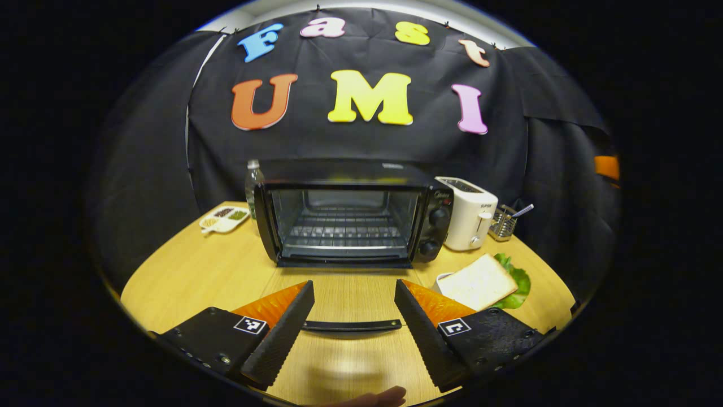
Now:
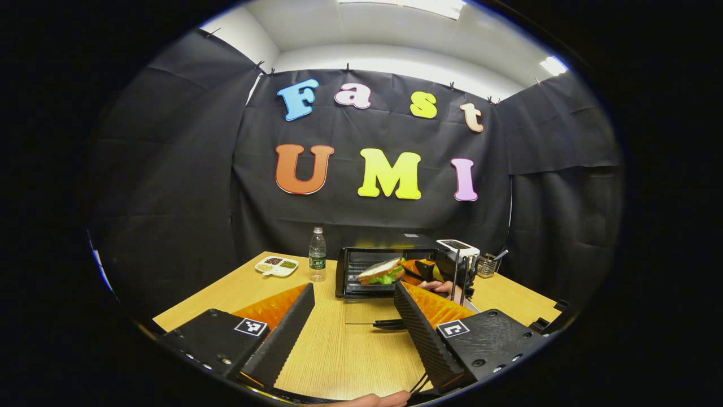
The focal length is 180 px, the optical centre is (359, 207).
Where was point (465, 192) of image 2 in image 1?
[472, 123]
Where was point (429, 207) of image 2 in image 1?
[424, 135]
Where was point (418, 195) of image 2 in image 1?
[409, 120]
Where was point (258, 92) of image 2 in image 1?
[219, 49]
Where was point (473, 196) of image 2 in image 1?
[482, 129]
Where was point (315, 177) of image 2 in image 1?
[275, 107]
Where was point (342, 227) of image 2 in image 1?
[308, 164]
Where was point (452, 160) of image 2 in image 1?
[453, 86]
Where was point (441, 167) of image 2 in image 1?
[439, 92]
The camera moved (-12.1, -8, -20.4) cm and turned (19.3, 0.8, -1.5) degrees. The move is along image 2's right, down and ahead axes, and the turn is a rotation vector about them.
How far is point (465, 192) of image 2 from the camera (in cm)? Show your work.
Match in image 1: (472, 123)
Lens distortion: too large to triangulate
Estimated depth: about 90.9 cm
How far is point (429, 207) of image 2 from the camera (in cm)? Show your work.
Match in image 1: (424, 135)
Lens distortion: too large to triangulate
Estimated depth: about 92.7 cm
